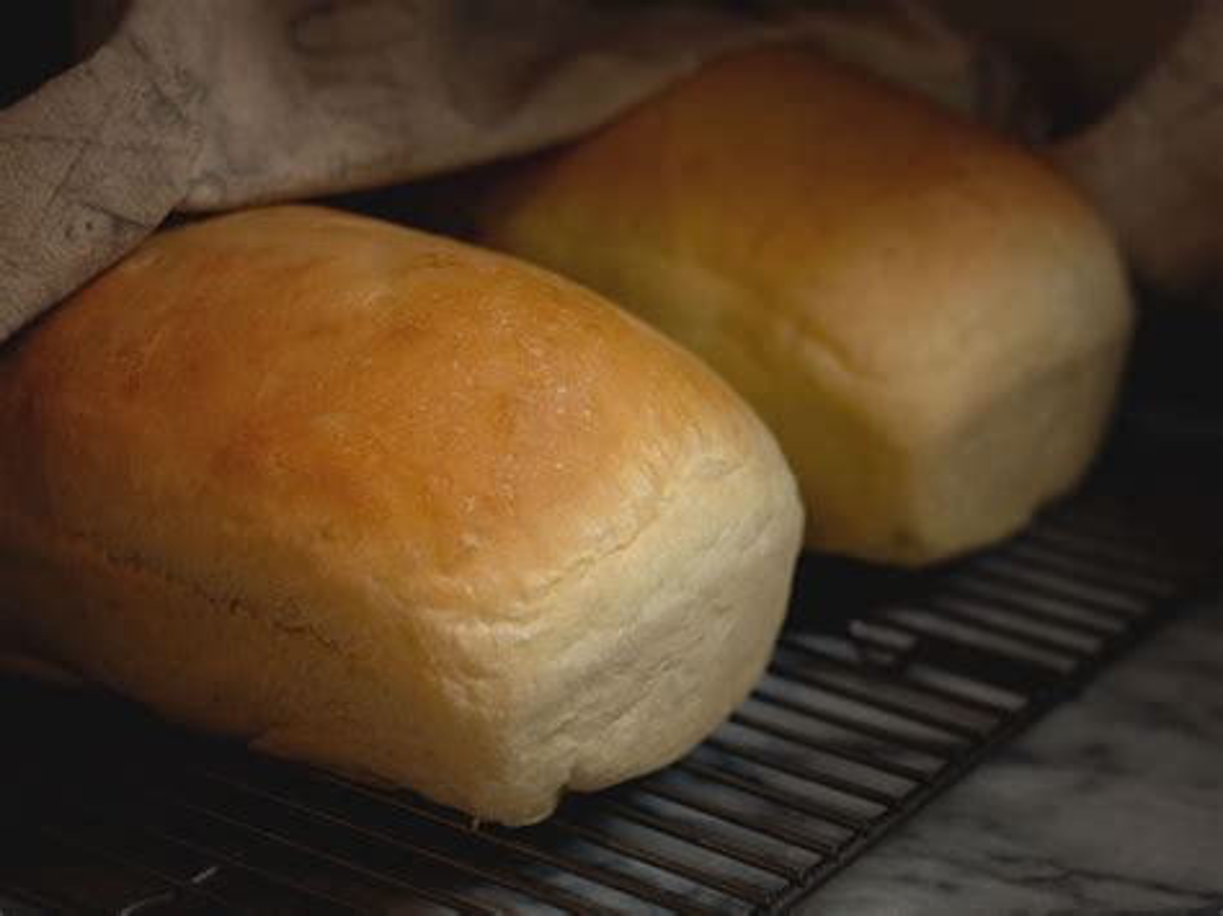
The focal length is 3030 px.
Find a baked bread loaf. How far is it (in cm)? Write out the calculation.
Pixel: (850, 287)
Endpoints: (592, 138), (1097, 437)
Size in the image = sqrt((1097 - 592)**2 + (437 - 138)**2) = 587 px
Real size ~ 17.5 cm
Distance from the camera = focal length * real size / size in the image = 3030 * 17.5 / 587 = 90.3 cm
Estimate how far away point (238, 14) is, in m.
0.841
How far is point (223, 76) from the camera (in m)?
0.837
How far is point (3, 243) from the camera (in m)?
0.796
